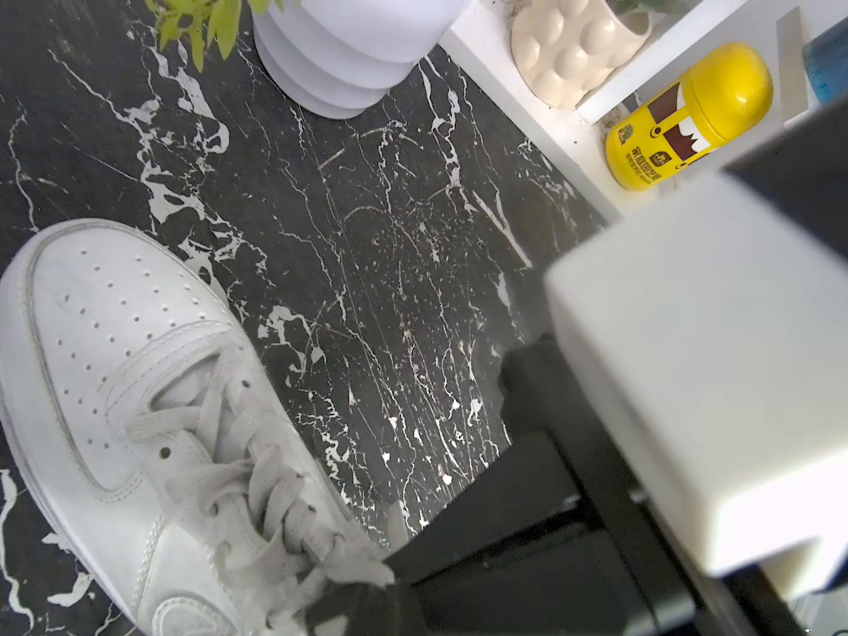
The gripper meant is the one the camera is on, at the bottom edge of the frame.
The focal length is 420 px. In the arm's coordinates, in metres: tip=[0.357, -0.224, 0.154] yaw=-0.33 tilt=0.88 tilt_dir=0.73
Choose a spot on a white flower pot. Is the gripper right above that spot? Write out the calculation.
White flower pot: pixel (339, 58)
Spot straight below the gripper: (333, 584)
Gap right in the image: about 0.019 m
Gap up in the image: about 0.245 m
Image right, in the arm's axes = (cos(yaw), sin(yaw)) = (cos(-0.33), sin(-0.33)) = (0.946, -0.324)
Image up, in the arm's axes = (-sin(yaw), cos(yaw)) = (0.324, 0.946)
Move = gap right * image right + gap up * image up = 0.019 * (0.946, -0.324) + 0.245 * (0.324, 0.946) = (0.097, 0.226) m
Goal = tip + move = (0.357, -0.224) + (0.097, 0.226) = (0.454, 0.002) m
Length of the move = sqrt(0.097^2 + 0.226^2) = 0.246 m
Lined up (within 0.02 m)? 0.246 >= 0.02, so no
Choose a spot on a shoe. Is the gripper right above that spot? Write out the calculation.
Shoe: pixel (109, 366)
Spot straight below the gripper: (333, 584)
Gap right in the image: about -0.066 m
Gap up in the image: about 0.065 m
Image right, in the arm's axes = (cos(yaw), sin(yaw)) = (cos(-0.33), sin(-0.33)) = (0.946, -0.324)
Image up, in the arm's axes = (-sin(yaw), cos(yaw)) = (0.324, 0.946)
Move = gap right * image right + gap up * image up = -0.066 * (0.946, -0.324) + 0.065 * (0.324, 0.946) = (-0.041, 0.083) m
Goal = tip + move = (0.357, -0.224) + (-0.041, 0.083) = (0.316, -0.141) m
Length of the move = sqrt((-0.041)^2 + 0.083^2) = 0.093 m
Lined up (within 0.02 m)? 0.093 >= 0.02, so no
